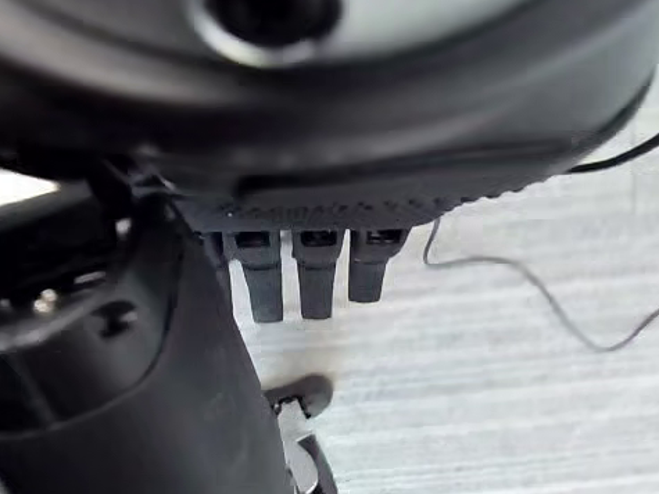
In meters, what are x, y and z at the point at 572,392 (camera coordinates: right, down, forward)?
(0.397, 0.239, 0.711)

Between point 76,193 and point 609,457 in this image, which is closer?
point 76,193

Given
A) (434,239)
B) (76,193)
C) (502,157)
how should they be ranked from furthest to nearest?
(434,239), (502,157), (76,193)

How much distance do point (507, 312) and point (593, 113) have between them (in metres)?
0.68

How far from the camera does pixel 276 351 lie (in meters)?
0.68

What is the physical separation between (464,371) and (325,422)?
24.5 centimetres

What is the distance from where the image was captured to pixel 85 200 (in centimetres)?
5.2

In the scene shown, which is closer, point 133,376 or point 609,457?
point 133,376

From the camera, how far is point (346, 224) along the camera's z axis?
96mm

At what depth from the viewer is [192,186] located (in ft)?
0.22

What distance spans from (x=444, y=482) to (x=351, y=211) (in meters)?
0.78

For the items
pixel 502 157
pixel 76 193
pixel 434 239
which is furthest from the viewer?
pixel 434 239

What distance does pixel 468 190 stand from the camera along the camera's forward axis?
0.08 meters

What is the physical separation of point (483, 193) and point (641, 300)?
2.544 ft

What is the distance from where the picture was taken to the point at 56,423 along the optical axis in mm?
51

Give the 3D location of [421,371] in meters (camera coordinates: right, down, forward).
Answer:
(0.150, 0.206, 0.698)

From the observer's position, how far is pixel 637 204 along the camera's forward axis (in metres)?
0.68

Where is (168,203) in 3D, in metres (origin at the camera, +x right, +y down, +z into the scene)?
(-0.026, -0.007, 0.065)

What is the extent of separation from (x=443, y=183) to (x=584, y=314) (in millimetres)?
741

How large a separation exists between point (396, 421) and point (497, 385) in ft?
0.58

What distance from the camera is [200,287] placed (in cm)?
6.7

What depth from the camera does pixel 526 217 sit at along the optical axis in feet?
2.23
